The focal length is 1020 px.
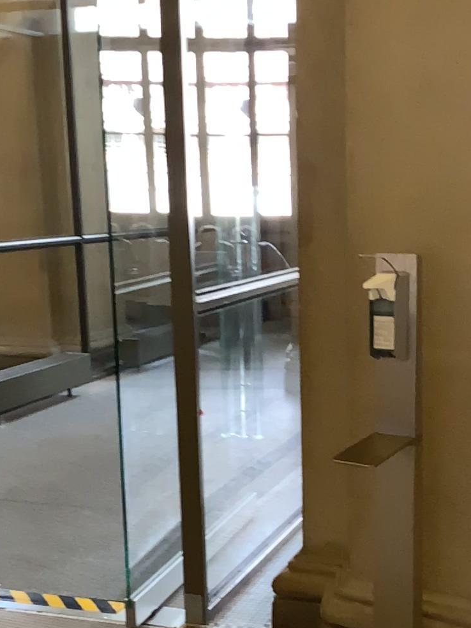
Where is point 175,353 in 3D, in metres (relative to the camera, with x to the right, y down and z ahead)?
(-0.20, 0.14, 3.43)

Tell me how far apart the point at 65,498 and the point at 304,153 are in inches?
92.7

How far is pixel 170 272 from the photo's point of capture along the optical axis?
348 centimetres

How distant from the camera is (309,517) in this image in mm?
3536

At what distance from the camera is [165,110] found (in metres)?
3.44

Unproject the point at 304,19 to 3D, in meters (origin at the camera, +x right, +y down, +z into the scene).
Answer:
(0.22, -0.94, 3.33)

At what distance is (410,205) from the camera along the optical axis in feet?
9.76

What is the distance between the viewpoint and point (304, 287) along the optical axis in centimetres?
353

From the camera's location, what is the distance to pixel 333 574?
132 inches

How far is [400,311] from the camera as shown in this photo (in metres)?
2.75

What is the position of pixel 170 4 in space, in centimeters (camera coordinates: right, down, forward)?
(-20, -97, 334)

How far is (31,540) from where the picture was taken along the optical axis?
4.45 metres

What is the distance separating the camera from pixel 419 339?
286 centimetres
